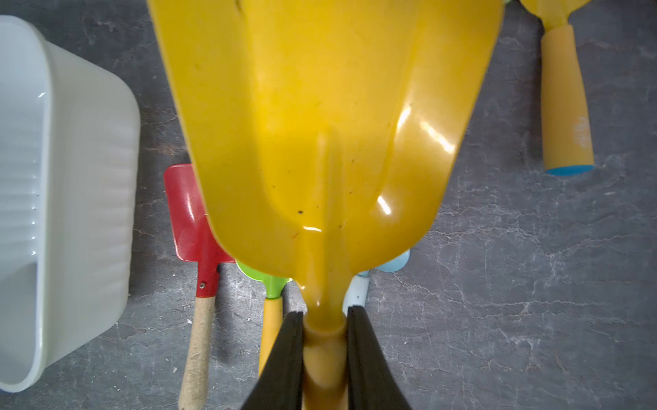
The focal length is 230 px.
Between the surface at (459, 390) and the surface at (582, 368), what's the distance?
10.4 centimeters.
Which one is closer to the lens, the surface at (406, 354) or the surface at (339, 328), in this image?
The surface at (339, 328).
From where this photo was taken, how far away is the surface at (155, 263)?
23.8 centimeters.
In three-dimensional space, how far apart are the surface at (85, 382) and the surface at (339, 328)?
36.2 centimeters.
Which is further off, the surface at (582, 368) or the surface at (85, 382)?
The surface at (85, 382).
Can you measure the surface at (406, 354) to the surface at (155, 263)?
26.3 centimeters.
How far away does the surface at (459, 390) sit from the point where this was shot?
21.2 centimeters.
